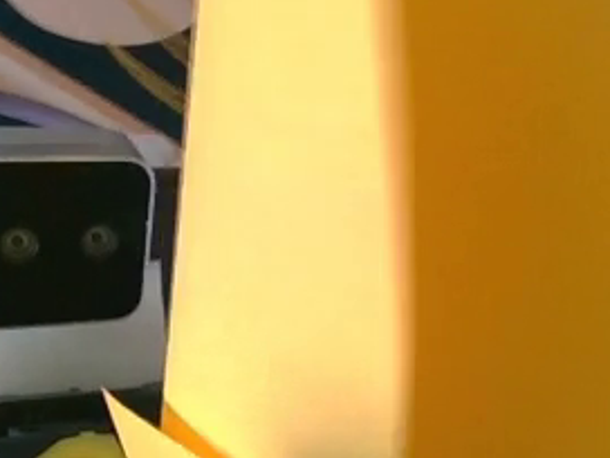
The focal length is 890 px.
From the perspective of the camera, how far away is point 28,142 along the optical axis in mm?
196

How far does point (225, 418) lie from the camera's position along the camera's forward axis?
112mm

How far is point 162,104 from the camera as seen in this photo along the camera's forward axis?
0.745 metres

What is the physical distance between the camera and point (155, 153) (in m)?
0.205

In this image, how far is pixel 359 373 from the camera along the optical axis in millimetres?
80

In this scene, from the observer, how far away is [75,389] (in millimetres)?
213

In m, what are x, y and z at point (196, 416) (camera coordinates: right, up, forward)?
(-0.015, -0.026, 0.121)

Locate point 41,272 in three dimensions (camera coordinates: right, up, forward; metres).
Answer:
(-0.061, -0.010, 0.201)

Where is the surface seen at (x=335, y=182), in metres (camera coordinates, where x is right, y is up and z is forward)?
(0.003, 0.004, 0.079)

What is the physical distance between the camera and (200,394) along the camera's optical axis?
0.119 m

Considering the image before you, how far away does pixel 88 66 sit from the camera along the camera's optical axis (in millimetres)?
727

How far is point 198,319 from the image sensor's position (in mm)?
114
